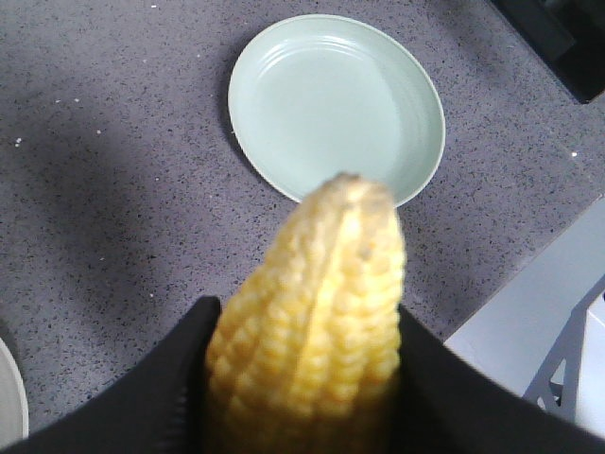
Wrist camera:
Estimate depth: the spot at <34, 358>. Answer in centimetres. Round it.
around 32 centimetres
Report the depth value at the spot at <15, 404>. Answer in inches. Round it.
around 11 inches
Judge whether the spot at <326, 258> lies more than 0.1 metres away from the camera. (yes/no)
no
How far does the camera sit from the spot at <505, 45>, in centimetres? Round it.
around 52 centimetres
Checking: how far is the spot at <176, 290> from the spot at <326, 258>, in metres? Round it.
around 0.29 metres
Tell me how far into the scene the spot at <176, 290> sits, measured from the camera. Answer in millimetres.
around 354 millimetres
